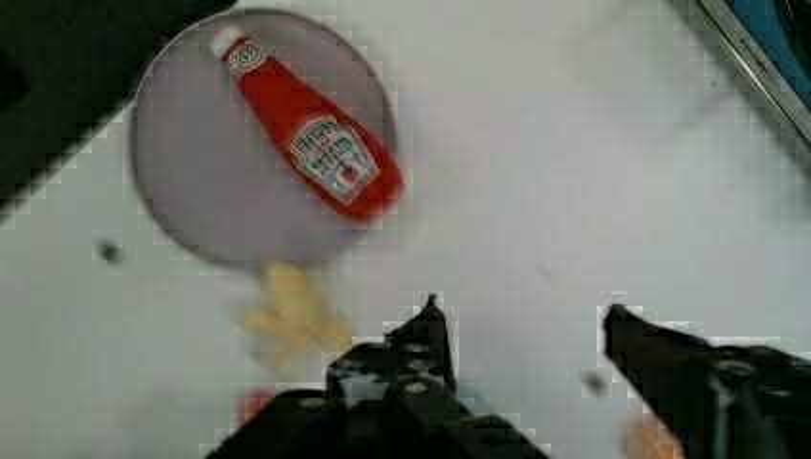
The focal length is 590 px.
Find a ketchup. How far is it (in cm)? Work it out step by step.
Position in the image: (310, 144)
Opposite edges: (216, 36), (387, 208)
Size in pixels = √((387 − 216)² + (208 − 36)²) = 243 px
Actual size ≈ 22.4 cm
Distance from the camera = focal length × actual size ÷ size in pixels = 590 × 22.4 ÷ 243 = 54.4 cm
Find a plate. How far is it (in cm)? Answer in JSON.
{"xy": [192, 182], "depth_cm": 54.4}
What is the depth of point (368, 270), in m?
0.551
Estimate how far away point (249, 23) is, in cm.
54.8
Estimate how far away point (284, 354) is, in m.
0.547
